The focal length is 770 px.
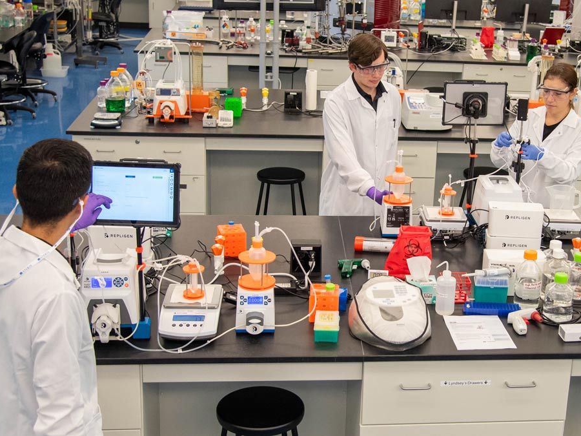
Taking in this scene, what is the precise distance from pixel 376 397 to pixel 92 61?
27.0 ft

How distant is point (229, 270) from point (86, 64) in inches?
298

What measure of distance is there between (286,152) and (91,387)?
3310 mm

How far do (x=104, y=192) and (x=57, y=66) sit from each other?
7.34m

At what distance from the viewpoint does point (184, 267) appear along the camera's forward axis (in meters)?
2.58

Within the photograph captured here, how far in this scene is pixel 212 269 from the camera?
2.87 m

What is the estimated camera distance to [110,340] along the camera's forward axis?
2.39 meters

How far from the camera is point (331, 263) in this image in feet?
9.69

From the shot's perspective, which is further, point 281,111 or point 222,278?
point 281,111

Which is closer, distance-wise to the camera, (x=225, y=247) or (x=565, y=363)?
(x=565, y=363)

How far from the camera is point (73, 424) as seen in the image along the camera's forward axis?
175 centimetres

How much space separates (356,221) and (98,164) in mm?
1321

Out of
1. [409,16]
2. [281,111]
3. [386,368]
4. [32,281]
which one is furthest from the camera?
[409,16]

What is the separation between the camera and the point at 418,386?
242 centimetres

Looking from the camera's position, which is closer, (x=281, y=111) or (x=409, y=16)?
(x=281, y=111)

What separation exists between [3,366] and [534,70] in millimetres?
4248

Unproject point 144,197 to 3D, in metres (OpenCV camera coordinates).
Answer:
(-0.45, -0.06, 2.39)

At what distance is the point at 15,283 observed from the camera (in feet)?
5.69

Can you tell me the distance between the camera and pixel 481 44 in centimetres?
720

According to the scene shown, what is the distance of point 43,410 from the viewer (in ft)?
5.67

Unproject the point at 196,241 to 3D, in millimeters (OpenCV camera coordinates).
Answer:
(-379, 94, 3101)

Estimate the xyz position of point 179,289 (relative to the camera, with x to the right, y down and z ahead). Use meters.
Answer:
(-0.37, 0.24, 2.54)

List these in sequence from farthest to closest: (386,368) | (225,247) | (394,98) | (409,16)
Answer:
1. (409,16)
2. (394,98)
3. (225,247)
4. (386,368)
